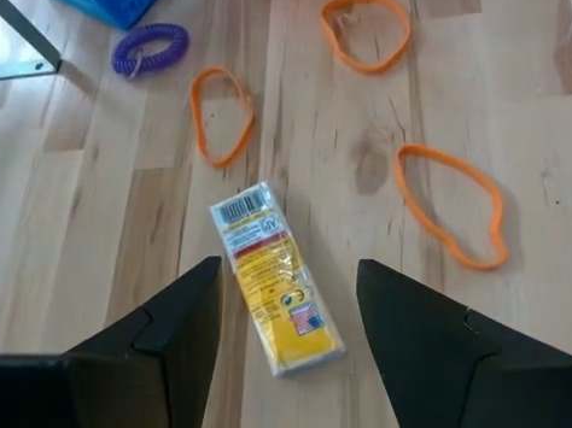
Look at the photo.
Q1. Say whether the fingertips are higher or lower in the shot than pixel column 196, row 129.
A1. lower

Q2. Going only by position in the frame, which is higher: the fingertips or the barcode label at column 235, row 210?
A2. the barcode label at column 235, row 210

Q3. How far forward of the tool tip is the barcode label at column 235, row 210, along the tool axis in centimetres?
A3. 10.7 cm

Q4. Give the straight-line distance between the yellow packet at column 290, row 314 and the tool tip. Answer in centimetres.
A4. 8.6 cm

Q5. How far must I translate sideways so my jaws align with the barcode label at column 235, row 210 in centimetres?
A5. 2.0 cm left

